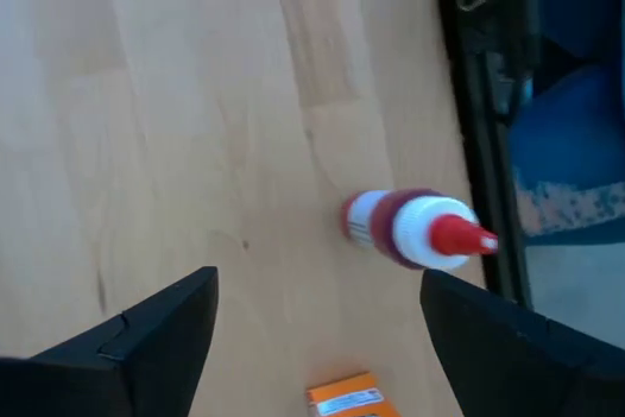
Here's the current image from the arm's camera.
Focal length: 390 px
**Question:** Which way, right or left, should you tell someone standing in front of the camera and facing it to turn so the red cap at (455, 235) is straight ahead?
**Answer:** Left.

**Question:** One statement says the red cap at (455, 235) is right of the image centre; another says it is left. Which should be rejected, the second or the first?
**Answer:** The second.

